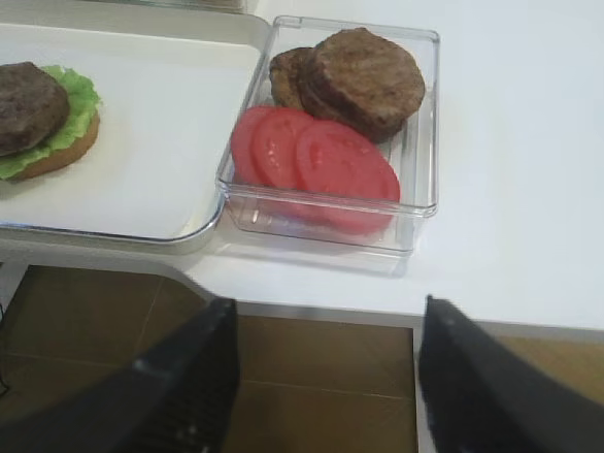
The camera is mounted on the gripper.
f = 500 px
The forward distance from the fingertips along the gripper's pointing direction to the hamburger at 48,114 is 24.6 centimetres.
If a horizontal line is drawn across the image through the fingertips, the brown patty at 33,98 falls above it.
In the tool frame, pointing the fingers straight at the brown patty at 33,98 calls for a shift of 20.2 centimetres to the left and 2.5 centimetres up.
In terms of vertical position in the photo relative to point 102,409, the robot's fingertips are further up.
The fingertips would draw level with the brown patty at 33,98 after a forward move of 25.1 centimetres.
